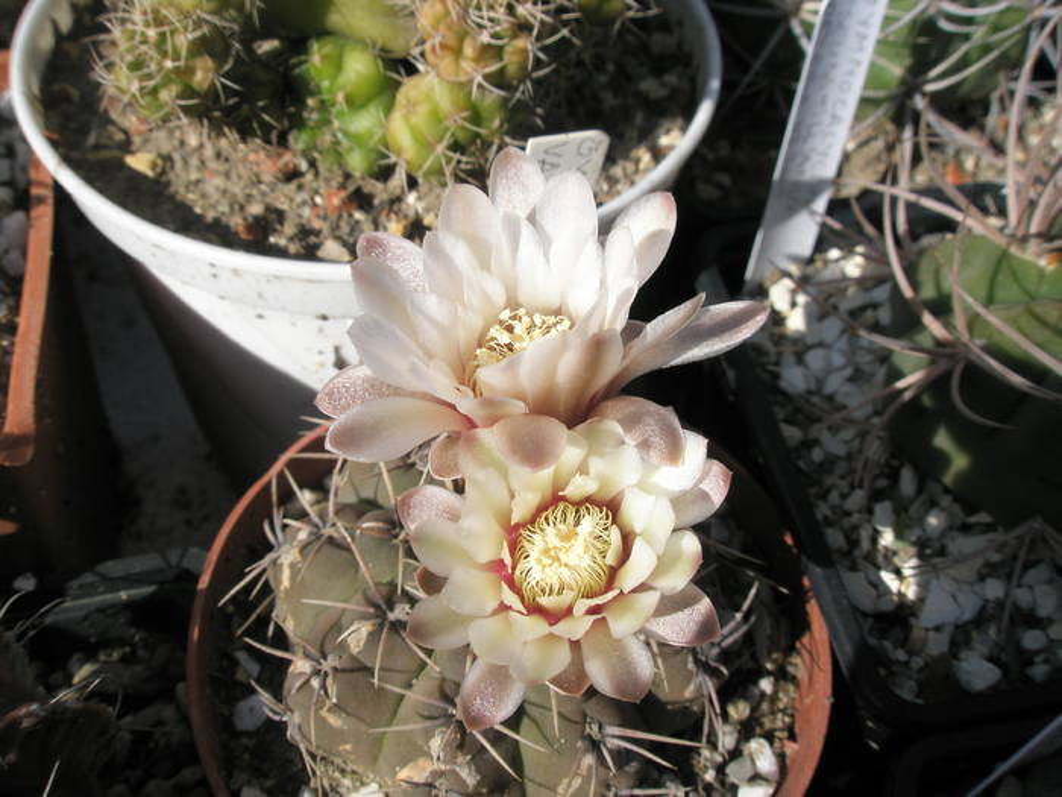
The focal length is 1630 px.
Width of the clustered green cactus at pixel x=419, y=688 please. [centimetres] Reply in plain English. Around 5.8 cm, I'd say.
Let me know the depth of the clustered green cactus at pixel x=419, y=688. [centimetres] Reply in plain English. It's 21.8 cm away.
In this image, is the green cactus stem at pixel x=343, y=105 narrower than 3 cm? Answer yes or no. yes
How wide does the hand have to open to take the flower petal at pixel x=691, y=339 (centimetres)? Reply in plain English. Probably around 0.7 cm.
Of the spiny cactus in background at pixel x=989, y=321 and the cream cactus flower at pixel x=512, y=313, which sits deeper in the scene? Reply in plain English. The spiny cactus in background is further away.
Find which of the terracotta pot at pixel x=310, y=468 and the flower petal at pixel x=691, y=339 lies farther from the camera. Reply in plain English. That would be the terracotta pot.
